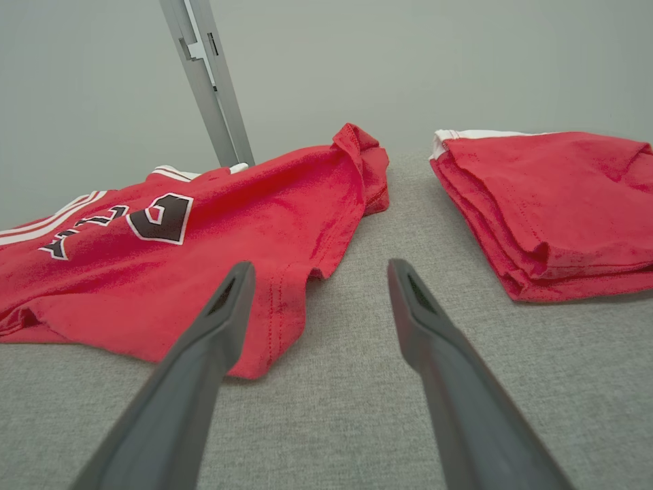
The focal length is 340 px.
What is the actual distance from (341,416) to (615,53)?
0.819 meters

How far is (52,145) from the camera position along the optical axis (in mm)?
664

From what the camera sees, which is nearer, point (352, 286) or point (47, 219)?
point (352, 286)

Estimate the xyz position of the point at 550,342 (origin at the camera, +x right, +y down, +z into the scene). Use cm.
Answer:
(11.7, 5.1, 17.9)

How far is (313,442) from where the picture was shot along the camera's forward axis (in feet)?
0.505

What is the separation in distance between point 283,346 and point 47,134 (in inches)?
30.99

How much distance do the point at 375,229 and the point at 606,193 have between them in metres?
0.153

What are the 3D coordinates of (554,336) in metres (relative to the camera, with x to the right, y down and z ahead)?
(0.120, 0.049, 0.182)

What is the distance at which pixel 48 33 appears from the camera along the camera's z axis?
1.789ft

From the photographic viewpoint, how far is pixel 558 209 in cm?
21.6

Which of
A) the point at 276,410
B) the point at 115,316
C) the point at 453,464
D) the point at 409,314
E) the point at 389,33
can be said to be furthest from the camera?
the point at 389,33

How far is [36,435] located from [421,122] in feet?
2.320

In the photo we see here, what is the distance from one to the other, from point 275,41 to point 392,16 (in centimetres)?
20.3

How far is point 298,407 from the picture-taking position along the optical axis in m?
0.167

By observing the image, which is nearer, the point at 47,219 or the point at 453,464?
the point at 453,464

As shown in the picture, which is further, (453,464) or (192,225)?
(192,225)

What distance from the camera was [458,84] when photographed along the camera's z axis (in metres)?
0.636

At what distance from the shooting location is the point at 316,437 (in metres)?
0.156

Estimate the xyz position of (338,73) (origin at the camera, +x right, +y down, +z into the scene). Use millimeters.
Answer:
(21, -314, 613)

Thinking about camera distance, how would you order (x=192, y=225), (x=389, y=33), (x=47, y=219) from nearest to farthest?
(x=192, y=225), (x=47, y=219), (x=389, y=33)

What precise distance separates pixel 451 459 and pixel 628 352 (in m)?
0.166

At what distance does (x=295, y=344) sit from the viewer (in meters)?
0.193

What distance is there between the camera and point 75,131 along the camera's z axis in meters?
0.652
